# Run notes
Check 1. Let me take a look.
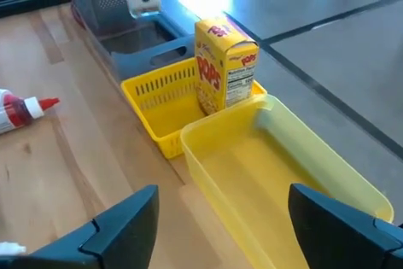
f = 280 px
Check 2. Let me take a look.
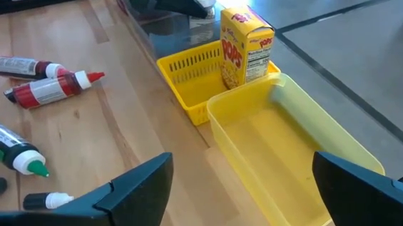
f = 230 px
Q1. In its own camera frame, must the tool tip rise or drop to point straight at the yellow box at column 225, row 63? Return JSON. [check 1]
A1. {"estimate": "up"}

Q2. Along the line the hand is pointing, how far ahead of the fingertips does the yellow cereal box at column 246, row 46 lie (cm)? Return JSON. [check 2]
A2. {"estimate_cm": 20.1}

